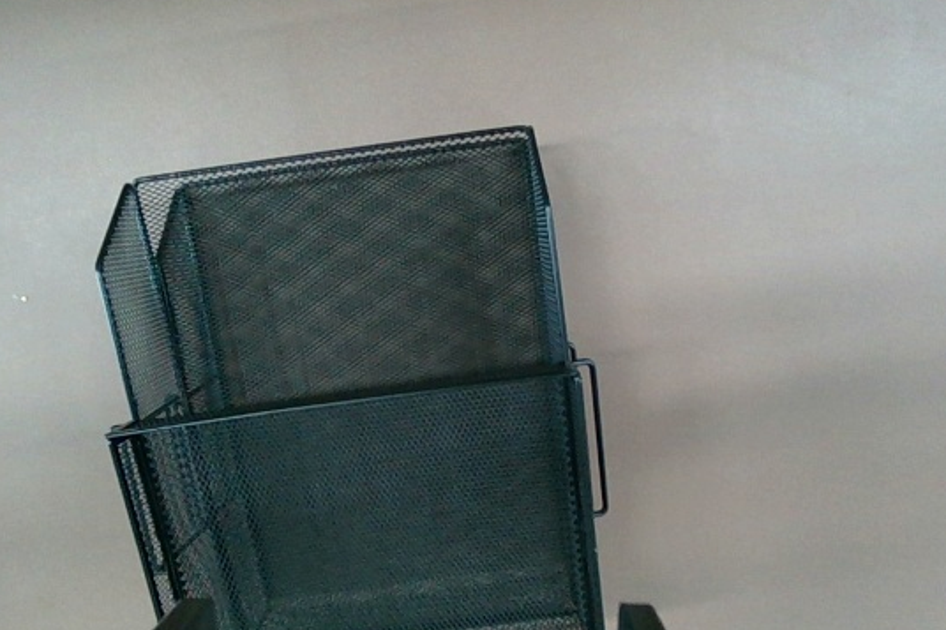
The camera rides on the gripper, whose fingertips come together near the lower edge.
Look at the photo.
Input: Should the TCP slide left or right to align with the basket at pixel 352,452?
Output: I'd say left.
Input: Is the basket at pixel 352,452 beyond where the jaws end up after a 63 centimetres advance along their pointing direction? Yes or no?
Output: no
